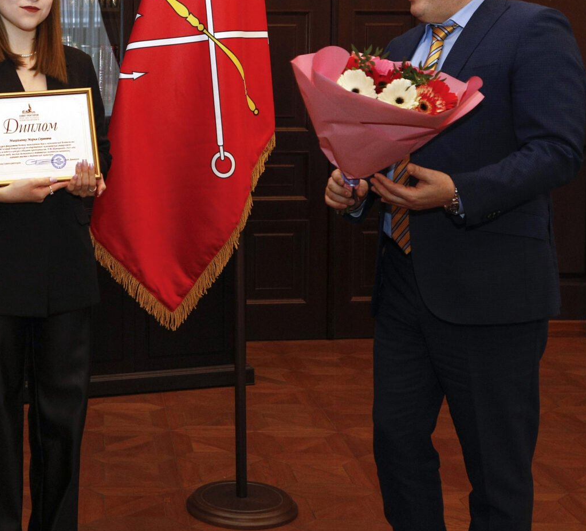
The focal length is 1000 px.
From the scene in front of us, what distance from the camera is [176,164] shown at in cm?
301

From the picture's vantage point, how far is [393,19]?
18.6ft

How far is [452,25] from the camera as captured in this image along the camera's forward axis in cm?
230

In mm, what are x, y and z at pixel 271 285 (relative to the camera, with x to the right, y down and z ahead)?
(-127, 114, 5739)

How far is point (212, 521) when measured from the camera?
323 cm

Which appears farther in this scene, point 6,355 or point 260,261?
point 260,261

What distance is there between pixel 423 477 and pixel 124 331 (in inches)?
94.4

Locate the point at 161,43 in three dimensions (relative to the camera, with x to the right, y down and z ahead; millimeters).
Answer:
(-397, -673, 2953)

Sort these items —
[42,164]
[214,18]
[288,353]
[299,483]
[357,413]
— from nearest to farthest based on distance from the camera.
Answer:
[42,164]
[214,18]
[299,483]
[357,413]
[288,353]

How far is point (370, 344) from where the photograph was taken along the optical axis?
18.9 ft

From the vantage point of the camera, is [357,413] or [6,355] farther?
[357,413]

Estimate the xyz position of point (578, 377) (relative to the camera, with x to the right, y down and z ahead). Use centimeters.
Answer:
(138, 54, 503)

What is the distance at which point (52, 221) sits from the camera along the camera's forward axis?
2353 mm

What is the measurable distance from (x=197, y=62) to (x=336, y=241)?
2916 millimetres

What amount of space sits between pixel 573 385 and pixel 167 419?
1955 mm

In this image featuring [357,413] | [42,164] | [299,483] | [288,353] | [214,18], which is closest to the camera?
[42,164]

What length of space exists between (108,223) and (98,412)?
5.08ft

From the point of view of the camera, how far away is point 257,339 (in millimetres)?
5741

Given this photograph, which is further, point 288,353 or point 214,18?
point 288,353

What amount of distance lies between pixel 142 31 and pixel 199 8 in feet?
0.60

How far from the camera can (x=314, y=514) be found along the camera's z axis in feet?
10.9

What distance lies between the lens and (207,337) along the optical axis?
15.6 ft

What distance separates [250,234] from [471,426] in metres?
3.44
